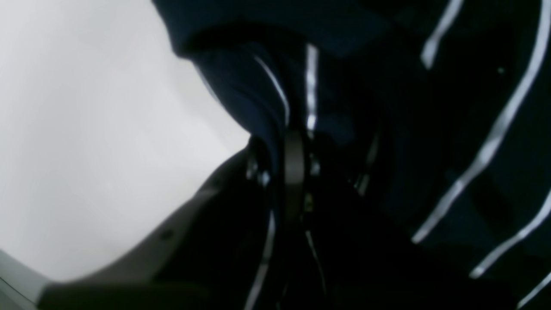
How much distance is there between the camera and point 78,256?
224 millimetres

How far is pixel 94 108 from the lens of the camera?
0.132 meters

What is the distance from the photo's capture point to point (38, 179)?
179mm

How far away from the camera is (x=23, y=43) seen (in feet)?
0.397

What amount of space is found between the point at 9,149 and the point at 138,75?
14.6 cm

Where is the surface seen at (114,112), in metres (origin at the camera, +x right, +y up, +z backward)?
(-0.093, 0.026, -0.131)

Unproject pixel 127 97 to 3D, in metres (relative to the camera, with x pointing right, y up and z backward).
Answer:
(-0.082, 0.032, -0.124)

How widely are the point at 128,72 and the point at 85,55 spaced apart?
0.024m

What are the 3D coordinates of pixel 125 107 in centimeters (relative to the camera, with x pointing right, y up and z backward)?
(-8.5, 2.7, -12.8)

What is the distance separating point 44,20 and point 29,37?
0.017 metres

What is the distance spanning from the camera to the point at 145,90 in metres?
0.120

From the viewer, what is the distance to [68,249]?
0.730 feet

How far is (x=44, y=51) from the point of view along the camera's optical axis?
12.1cm

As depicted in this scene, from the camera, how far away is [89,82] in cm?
12.5

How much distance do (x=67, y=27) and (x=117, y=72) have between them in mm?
30

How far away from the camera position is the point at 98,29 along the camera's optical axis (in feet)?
0.362
